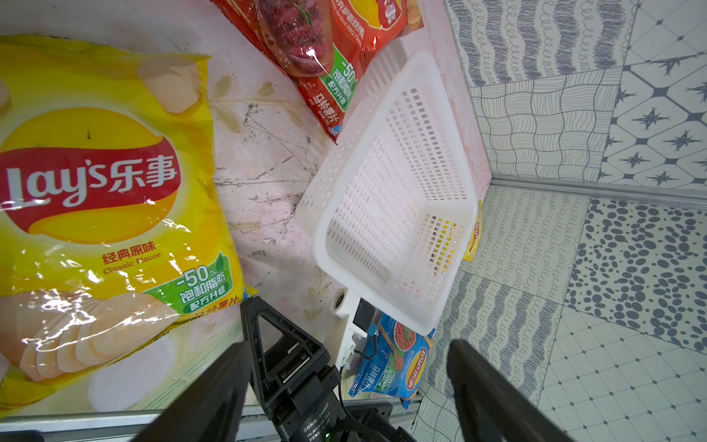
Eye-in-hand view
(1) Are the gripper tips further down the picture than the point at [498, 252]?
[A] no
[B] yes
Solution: [B] yes
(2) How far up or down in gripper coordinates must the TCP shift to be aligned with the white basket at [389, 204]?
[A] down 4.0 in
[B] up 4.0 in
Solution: [A] down 4.0 in
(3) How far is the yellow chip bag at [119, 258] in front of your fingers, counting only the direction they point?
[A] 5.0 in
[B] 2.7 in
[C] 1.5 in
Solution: [B] 2.7 in
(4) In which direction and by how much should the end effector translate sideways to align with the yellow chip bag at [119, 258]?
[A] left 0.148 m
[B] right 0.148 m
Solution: [A] left 0.148 m
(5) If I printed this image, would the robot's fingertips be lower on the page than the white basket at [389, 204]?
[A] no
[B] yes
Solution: [B] yes
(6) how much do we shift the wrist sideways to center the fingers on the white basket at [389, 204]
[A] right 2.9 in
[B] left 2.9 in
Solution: [A] right 2.9 in
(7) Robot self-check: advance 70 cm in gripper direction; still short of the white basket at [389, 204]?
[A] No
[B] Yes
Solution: [A] No
